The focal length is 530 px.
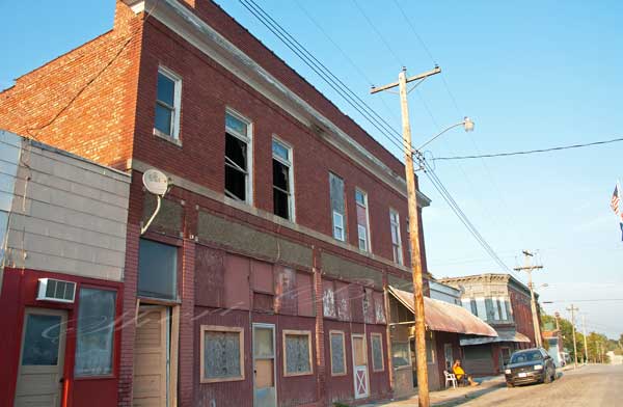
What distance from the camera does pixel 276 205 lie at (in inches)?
609

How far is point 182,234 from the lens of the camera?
37.6 feet

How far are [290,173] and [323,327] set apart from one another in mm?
4837

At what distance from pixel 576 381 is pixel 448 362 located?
21.7 ft

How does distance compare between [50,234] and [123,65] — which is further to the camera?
[123,65]

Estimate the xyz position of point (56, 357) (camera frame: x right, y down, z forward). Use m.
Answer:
(-4.08, 2.47, 8.52)

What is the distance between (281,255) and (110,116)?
601 cm

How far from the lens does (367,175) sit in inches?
863

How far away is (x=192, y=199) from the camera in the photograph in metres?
11.9

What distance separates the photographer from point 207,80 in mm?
13258

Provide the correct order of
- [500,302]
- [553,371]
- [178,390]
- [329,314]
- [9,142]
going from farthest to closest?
[500,302]
[553,371]
[329,314]
[178,390]
[9,142]

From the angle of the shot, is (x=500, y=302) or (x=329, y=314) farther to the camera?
(x=500, y=302)

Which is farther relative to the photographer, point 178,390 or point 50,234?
point 178,390

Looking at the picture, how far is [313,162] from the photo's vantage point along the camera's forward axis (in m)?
17.8

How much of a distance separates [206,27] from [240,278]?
6224mm

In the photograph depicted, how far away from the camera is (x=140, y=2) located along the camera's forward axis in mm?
11656

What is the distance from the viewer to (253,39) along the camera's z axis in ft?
50.6

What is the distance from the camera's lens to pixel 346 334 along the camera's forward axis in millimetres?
17719

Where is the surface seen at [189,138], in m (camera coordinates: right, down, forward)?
(-2.81, -1.50, 12.27)

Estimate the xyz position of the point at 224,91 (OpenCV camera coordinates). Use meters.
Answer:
(-2.26, -2.91, 13.85)

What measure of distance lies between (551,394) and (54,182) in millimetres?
18402

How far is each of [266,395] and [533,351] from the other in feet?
60.0

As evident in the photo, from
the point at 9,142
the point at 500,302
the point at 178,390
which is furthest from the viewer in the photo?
the point at 500,302
